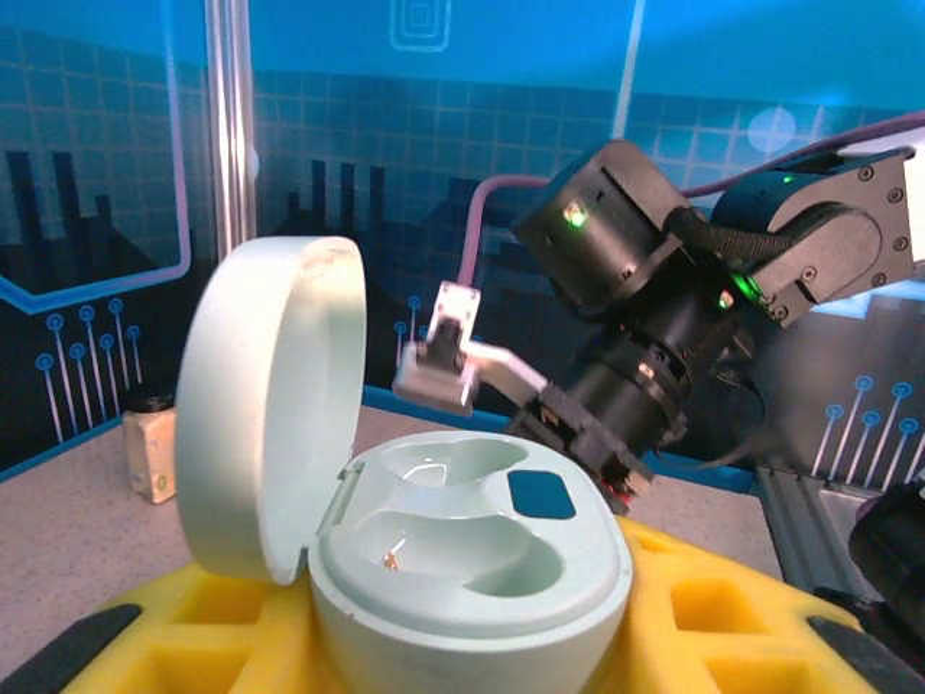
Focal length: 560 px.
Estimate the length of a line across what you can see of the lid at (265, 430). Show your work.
True size ≈ 3.6 cm
Edge pixels: (251, 577), (285, 238)
Size in pixels = √((285 − 251)² + (577 − 238)²) = 341 px
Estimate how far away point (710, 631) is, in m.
0.068
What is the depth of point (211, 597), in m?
0.067
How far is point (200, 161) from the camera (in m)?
0.733
